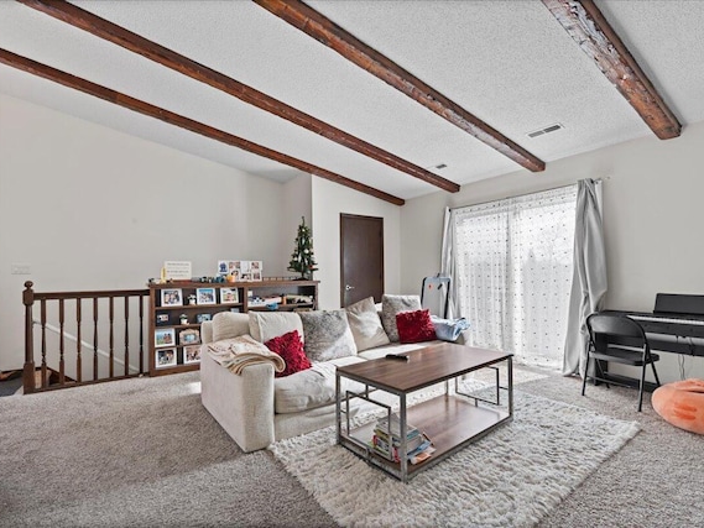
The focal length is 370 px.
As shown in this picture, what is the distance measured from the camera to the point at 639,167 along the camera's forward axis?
3.56 meters

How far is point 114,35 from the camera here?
9.60ft

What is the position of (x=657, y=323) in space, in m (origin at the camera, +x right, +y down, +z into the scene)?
(2.62, 0.51, 3.12)

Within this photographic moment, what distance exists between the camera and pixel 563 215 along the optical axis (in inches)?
162

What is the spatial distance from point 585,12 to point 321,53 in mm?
1785

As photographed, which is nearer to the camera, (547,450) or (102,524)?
(102,524)

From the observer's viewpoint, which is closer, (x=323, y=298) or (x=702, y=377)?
(x=702, y=377)

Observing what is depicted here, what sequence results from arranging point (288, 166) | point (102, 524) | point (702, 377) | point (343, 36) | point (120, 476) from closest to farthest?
point (102, 524) → point (120, 476) → point (343, 36) → point (702, 377) → point (288, 166)

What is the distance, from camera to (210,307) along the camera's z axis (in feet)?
14.6

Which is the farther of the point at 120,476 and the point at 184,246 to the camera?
the point at 184,246

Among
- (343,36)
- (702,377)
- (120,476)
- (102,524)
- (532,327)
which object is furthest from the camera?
(532,327)

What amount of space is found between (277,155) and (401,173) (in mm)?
1718

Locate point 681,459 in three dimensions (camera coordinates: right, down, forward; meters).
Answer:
(1.92, 1.14, 2.12)

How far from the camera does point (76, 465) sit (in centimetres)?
219

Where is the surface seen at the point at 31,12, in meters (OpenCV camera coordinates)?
(-2.50, -1.96, 2.93)

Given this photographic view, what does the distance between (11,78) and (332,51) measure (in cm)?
377

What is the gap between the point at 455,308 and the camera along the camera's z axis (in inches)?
204

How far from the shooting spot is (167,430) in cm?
264

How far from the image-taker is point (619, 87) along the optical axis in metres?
2.69

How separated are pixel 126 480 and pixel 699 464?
3.19 meters

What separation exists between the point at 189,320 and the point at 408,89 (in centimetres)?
343

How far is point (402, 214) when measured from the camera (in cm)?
628

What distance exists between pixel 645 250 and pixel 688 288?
0.48m
